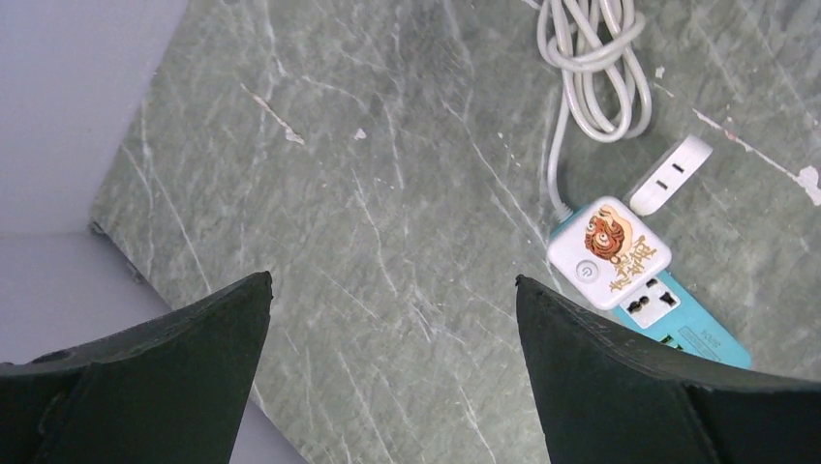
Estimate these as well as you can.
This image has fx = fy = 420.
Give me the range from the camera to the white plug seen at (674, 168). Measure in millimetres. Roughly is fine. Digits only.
248
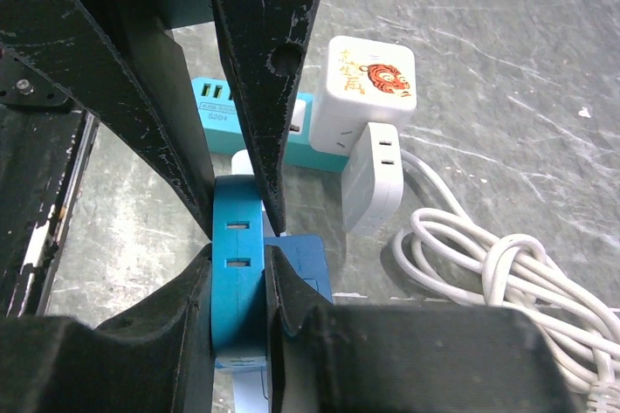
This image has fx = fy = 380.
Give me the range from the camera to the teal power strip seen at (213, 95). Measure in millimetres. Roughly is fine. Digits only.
298
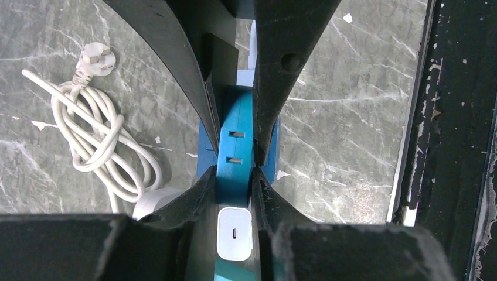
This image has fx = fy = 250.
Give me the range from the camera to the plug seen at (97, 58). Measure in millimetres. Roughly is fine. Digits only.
268
